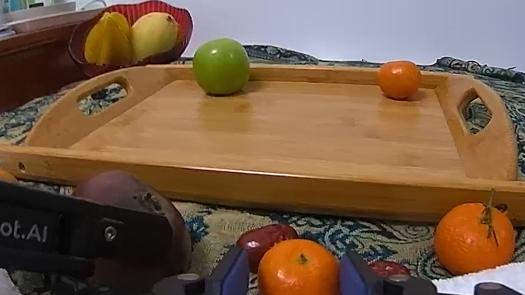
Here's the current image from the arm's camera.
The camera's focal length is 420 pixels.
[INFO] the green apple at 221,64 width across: 58 millimetres
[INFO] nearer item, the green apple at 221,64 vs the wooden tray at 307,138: The wooden tray
